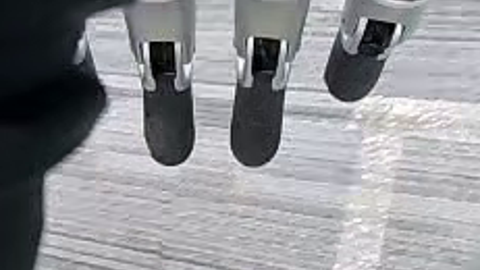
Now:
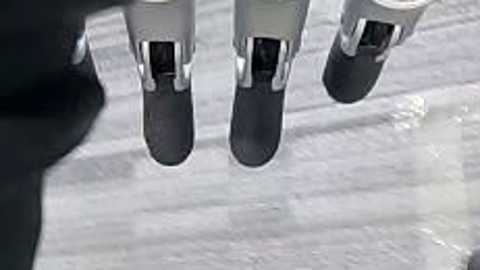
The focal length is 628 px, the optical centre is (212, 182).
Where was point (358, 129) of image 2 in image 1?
[314, 120]
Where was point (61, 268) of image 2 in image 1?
hidden
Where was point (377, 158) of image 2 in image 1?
[321, 151]
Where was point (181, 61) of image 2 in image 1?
on the gripper
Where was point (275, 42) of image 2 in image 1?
on the gripper
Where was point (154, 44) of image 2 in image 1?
on the gripper
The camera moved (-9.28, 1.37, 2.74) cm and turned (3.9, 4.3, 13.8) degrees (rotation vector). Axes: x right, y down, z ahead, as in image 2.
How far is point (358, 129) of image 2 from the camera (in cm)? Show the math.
In image 1: (314, 120)
Lens distortion: small
With the camera's turn undone = (314, 120) rotated by (-3.9, -4.3, -13.8) degrees = (254, 146)
Disparity in x = 254 − 358 = -104 px
Pixels from centre = 254 − 212 = 42 px
Depth = (focal length × move right − pixels from centre × move ahead) ÷ disparity = (628 × (-9.28) − 42 × 2.74) ÷ (-104) = (-5827.84 − 115.08) ÷ (-104) = -5942.92 ÷ (-104) = 57.1 cm
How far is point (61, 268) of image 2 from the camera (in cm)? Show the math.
In image 1: hidden, so can't triangulate
Estimated depth ≈ 66.2 cm
